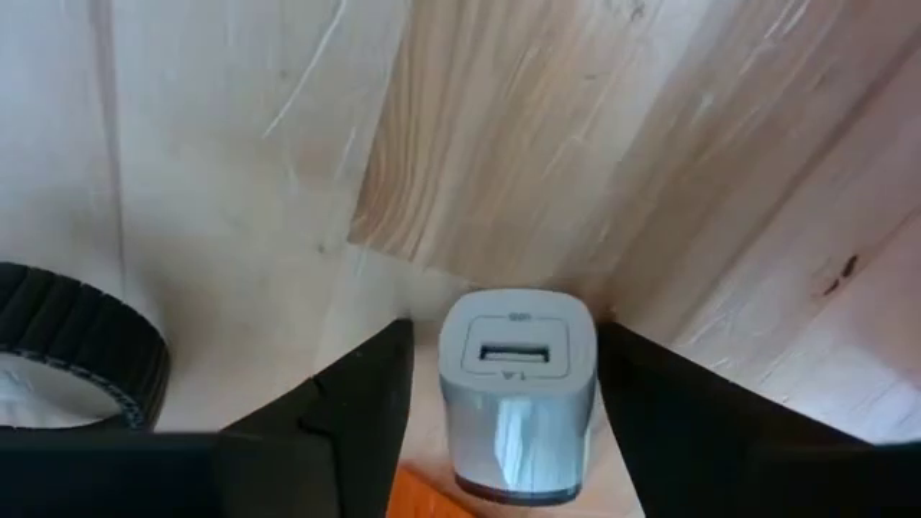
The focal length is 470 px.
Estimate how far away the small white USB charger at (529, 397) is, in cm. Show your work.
Real span ~ 2.7 cm
Edges: (443, 397), (595, 397)
Span in pixels = 595 - 443 = 152 px
Distance = focal length * real span / span in pixels = 470 * 2.7 / 152 = 8.3 cm
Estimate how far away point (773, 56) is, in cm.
7.1
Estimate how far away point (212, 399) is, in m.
0.117
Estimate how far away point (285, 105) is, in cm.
7.6
